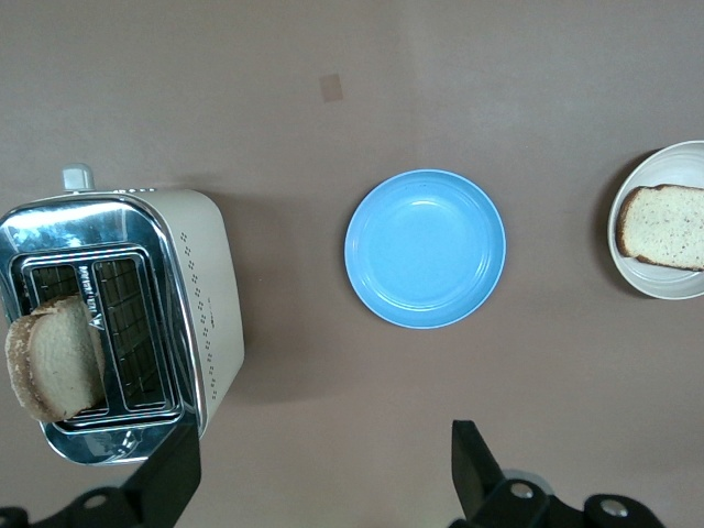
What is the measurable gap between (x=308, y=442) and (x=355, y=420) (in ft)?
0.24

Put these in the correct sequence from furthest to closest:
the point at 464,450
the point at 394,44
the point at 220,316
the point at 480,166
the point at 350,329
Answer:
the point at 350,329 > the point at 480,166 > the point at 394,44 > the point at 220,316 > the point at 464,450

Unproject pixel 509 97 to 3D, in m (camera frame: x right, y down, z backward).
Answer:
(0.187, -0.208, -0.514)

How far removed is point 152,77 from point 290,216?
22.7 centimetres

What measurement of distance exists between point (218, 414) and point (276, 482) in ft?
0.44

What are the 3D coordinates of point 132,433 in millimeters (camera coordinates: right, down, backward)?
(-205, 152, -389)

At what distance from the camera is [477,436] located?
0.438 feet

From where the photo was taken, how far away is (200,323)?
1.304 feet

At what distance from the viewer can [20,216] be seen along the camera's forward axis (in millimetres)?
346

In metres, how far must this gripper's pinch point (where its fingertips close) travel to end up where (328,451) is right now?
0.48

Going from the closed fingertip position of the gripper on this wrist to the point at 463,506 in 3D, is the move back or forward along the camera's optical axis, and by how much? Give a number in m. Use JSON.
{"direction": "back", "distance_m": 0.030}

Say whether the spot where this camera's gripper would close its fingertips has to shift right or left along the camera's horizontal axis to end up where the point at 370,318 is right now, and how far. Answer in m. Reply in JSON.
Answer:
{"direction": "right", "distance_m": 0.030}

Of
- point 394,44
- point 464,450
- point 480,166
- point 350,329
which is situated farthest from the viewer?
point 350,329

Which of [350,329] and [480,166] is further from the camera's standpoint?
[350,329]

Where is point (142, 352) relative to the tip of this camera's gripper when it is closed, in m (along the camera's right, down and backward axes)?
(-0.196, 0.019, -0.247)

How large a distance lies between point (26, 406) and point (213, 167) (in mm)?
309

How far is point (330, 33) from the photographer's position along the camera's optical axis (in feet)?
1.62

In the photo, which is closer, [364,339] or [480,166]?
[480,166]

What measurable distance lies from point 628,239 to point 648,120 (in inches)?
5.84

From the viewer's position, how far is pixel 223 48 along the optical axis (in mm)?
493

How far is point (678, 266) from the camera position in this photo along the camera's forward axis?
1.787 feet

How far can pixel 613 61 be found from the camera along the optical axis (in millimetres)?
509

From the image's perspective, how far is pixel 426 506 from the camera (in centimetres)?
62.6

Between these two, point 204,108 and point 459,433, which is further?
point 204,108

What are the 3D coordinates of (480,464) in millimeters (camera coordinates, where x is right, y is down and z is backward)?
(35, 54, -118)

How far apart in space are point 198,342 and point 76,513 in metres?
0.30

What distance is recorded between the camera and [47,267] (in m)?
0.37
